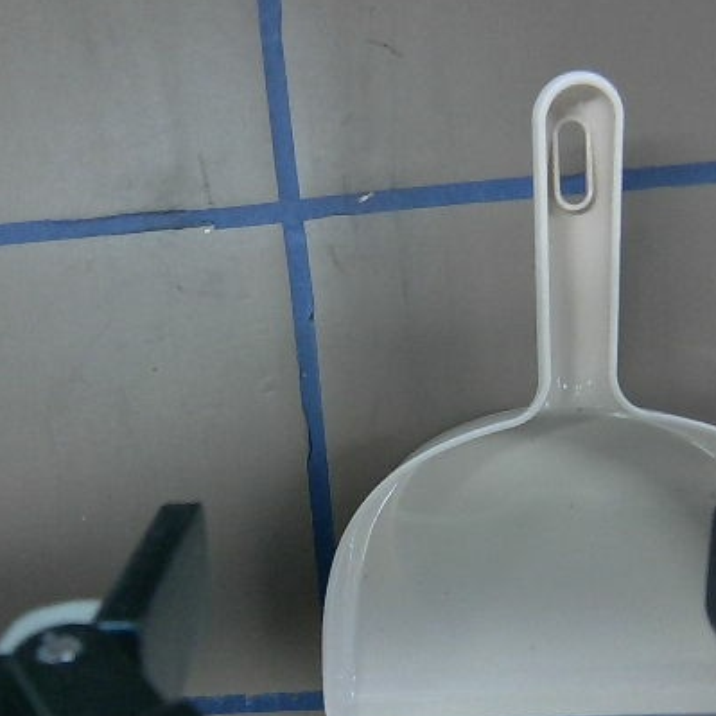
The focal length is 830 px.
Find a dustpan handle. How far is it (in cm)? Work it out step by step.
Position in the image: (576, 230)
Opposite edges: (576, 72), (582, 408)
Span in the image = sqrt((582 - 576)^2 + (408 - 72)^2) = 336 px
Real span ≈ 15.4 cm
Depth = focal length * real span / span in the image = 830 * 15.4 / 336 = 38.0 cm
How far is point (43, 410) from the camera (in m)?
0.400
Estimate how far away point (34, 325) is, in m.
0.399
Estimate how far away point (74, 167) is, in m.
0.395
